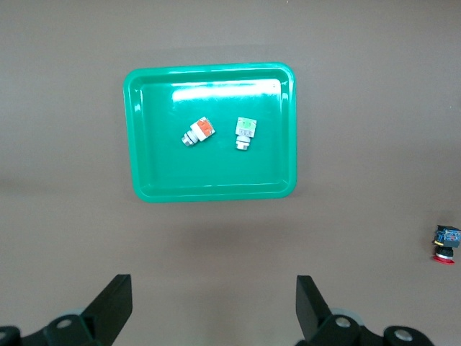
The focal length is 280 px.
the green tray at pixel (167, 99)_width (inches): 12.9
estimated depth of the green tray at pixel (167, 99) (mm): 562
